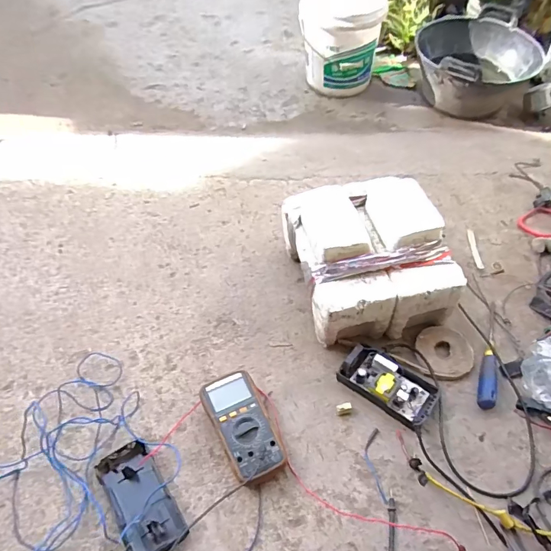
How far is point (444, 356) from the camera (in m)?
0.84
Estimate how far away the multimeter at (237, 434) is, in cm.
74.0
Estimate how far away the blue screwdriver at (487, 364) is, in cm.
84.3
